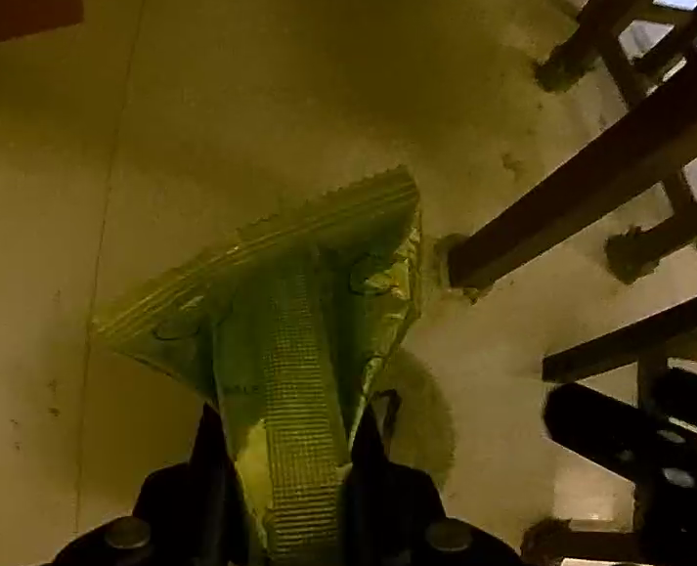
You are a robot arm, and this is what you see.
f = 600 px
estimated depth of the surface at (311,195): 0.621 m
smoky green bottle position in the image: not visible
more distant: the surface at (8,236) or the surface at (78,25): the surface at (78,25)
